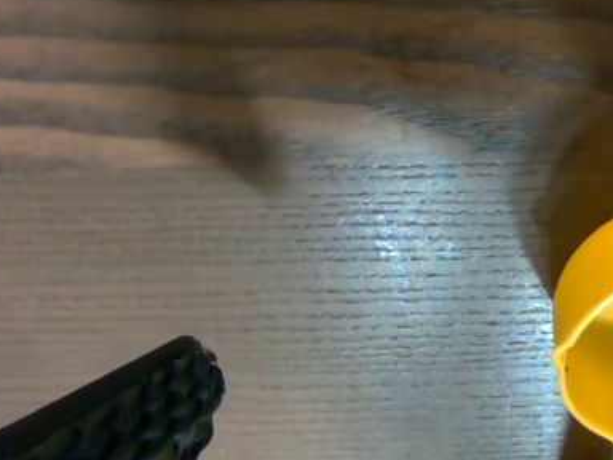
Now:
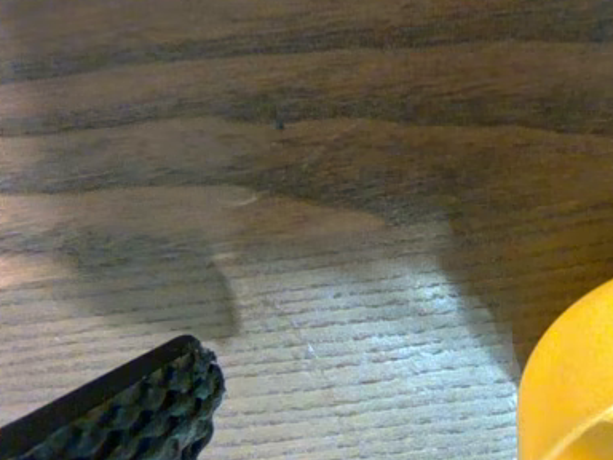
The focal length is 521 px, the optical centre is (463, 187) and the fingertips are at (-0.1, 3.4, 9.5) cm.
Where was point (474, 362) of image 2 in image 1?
[517, 267]
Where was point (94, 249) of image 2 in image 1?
[238, 143]
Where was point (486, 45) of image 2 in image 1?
[570, 21]
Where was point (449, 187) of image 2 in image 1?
[524, 126]
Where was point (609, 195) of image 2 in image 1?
out of view
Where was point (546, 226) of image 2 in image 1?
[592, 164]
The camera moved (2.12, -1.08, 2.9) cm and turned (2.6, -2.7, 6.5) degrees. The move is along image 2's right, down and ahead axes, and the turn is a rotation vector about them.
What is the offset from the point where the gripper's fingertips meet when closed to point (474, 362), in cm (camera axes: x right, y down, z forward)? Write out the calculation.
In image 1: (517, 267)
Lens distortion: small
With the camera's turn undone = (517, 267) rotated by (-2.6, 2.7, -6.5) degrees = (553, 284)
Disparity in x = 553 − 474 = 79 px
Pixels from centre = 553 − 463 = 90 px
Depth = (focal length × move right − pixels from centre × move ahead) ÷ disparity = (521 × 2.12 − 90 × 2.9) ÷ 79 = (1104.52 − 261) ÷ 79 = 843.52 ÷ 79 = 10.7 cm
Right of the camera = (x − centre x) × depth ÷ focal length = (474 − 463) × 10.7 ÷ 521 = 0.2 cm
Down from the camera = (y − centre y) × depth ÷ focal length = (362 − 187) × 10.7 ÷ 521 = 3.6 cm
From the fingertips = (right, down, depth) − fingertips = (0.2, 3.6, 10.7) − (-0.1, 3.4, 9.5) = (0.3, 0.2, 1.2) cm
If I closed now, would that point be between the fingertips? maybe
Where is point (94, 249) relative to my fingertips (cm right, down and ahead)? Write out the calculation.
In image 1: (238, 143)
Lens distortion: small
With the camera's turn undone = (238, 143) rotated by (-2.6, 2.7, -6.5) degrees = (265, 191)
Disparity in x = 265 − 94 = 171 px
Pixels from centre = 265 − 463 = -198 px
Depth = (focal length × move right − pixels from centre × move ahead) ÷ disparity = (521 × 2.12 − (-198) × 2.9) ÷ 171 = (1104.52 − (-574.2)) ÷ 171 = 1678.72 ÷ 171 = 9.8 cm
Right of the camera = (x − centre x) × depth ÷ focal length = (94 − 463) × 9.8 ÷ 521 = -6.9 cm
Down from the camera = (y − centre y) × depth ÷ focal length = (249 − 187) × 9.8 ÷ 521 = 1.2 cm
From the fingertips = (right, down, depth) − fingertips = (-6.9, 1.2, 9.8) − (-0.1, 3.4, 9.5) = (-6.8, -2.2, 0.3) cm
If I closed now, would that point be between the fingertips? no
